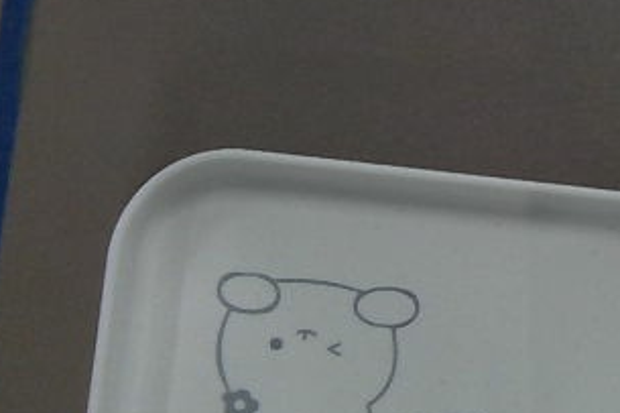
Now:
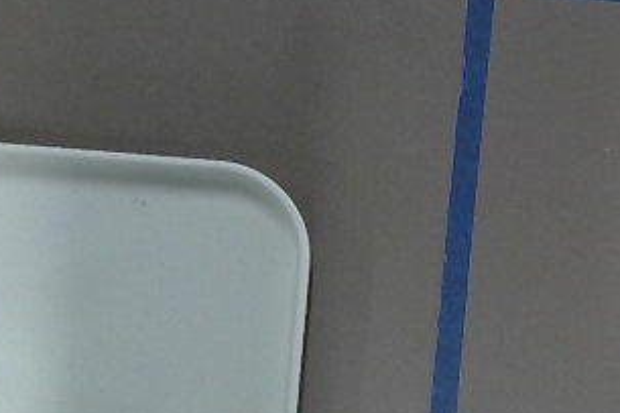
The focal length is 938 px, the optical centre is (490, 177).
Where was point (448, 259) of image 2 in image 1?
out of view
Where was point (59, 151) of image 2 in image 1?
out of view
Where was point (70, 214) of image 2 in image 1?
out of view
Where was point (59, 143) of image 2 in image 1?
out of view
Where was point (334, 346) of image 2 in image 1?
out of view
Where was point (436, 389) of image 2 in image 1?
out of view
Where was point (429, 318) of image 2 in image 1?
out of view
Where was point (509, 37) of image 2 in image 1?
out of view
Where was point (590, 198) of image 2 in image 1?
out of view
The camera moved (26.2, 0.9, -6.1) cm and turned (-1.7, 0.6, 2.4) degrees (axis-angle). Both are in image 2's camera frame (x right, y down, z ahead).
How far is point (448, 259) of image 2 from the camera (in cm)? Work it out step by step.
Same point in image 1: out of view, so can't triangulate
Estimated depth ~ 36.2 cm
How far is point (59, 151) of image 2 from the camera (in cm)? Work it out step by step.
Same point in image 1: out of view, so can't triangulate
Estimated depth ~ 34.9 cm
